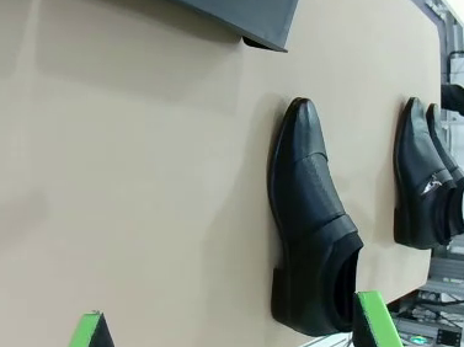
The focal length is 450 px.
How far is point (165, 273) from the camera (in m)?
0.40
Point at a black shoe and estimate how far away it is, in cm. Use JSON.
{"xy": [320, 243], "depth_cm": 46.0}
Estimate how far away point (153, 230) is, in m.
0.39
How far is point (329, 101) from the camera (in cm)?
58.3
